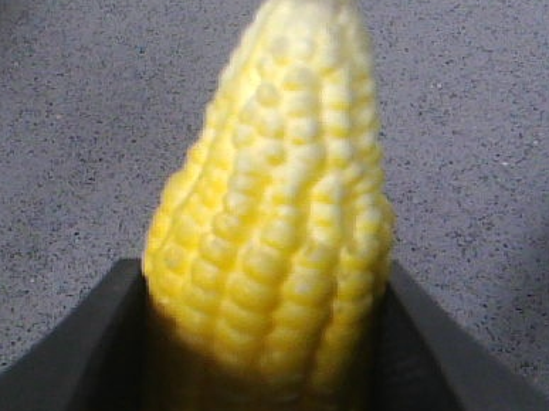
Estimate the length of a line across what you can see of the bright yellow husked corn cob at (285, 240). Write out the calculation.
Real span ≈ 3.7 cm
Endpoints: (150, 229), (389, 250)
Apparent span = √((389 - 150)² + (250 - 229)²) = 240 px
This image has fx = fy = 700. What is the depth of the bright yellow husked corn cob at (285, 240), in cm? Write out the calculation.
Distance from the camera = focal length × real span / apparent span = 700 × 3.7 / 240 = 10.8 cm
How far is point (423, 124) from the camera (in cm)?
48.6
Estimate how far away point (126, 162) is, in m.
0.506
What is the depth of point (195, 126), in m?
0.511
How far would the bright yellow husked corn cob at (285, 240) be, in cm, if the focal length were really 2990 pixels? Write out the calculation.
Distance from the camera = focal length × real span / apparent span = 2990 × 3.7 / 240 = 46.1 cm
